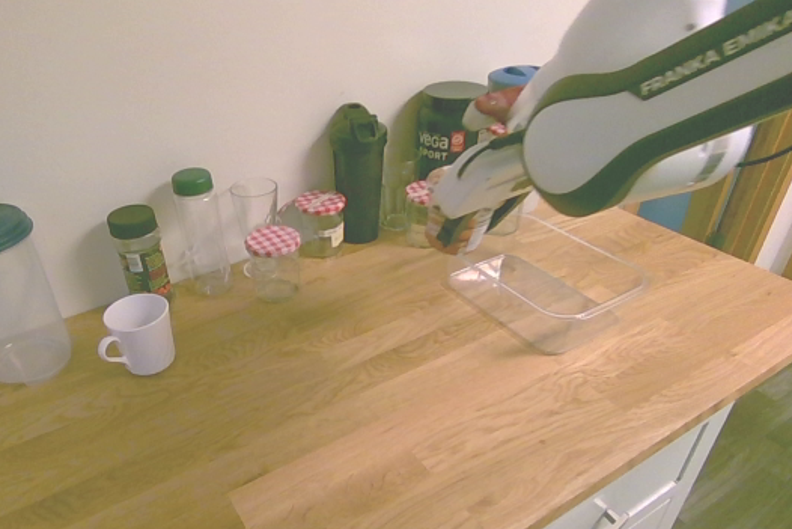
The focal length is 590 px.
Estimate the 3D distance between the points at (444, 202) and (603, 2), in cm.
21.0
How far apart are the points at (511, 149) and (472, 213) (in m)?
0.096
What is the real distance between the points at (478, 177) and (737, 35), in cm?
24.8
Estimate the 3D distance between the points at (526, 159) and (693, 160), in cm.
11.6
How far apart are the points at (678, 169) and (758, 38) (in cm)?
12.1
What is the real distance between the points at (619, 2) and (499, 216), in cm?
29.3
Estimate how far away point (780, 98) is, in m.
0.316
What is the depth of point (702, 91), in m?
0.343
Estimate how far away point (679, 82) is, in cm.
35.1
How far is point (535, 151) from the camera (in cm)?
43.6
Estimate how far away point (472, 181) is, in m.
0.563
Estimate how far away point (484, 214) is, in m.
0.737
